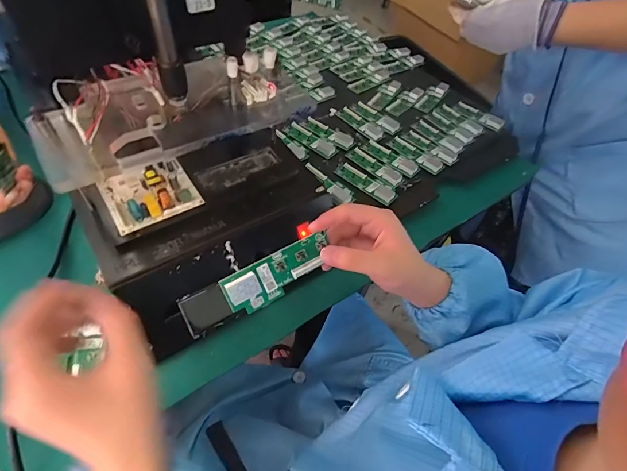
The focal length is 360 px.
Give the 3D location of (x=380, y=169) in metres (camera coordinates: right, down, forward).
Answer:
(0.106, -0.105, 0.563)

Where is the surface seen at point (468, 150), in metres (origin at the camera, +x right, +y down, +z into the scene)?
(0.267, -0.146, 0.612)

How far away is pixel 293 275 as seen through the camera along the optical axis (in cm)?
31.1

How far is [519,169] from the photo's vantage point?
62.8 cm

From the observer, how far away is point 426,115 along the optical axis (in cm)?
67.6

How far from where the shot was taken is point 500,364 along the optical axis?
0.748ft

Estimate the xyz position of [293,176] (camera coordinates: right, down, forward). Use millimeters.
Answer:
(-24, -72, 438)

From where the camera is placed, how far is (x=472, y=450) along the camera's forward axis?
18.2cm

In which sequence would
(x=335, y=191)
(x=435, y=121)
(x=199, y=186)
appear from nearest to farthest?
(x=199, y=186)
(x=335, y=191)
(x=435, y=121)

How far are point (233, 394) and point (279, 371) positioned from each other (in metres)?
0.082

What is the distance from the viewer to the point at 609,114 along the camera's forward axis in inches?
23.16

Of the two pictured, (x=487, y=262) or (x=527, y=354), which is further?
(x=487, y=262)

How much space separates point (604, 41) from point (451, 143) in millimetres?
233

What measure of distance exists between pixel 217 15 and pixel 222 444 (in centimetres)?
51.5

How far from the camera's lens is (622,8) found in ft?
1.536

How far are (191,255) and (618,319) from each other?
0.345 meters

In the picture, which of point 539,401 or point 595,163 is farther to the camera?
point 595,163

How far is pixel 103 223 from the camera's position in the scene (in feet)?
1.208

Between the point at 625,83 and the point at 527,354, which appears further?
the point at 625,83

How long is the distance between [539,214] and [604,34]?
35.1cm

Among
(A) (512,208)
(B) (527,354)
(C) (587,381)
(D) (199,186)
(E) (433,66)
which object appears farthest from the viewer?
(E) (433,66)

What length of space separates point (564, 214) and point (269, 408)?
659mm

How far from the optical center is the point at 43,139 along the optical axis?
11.92 inches
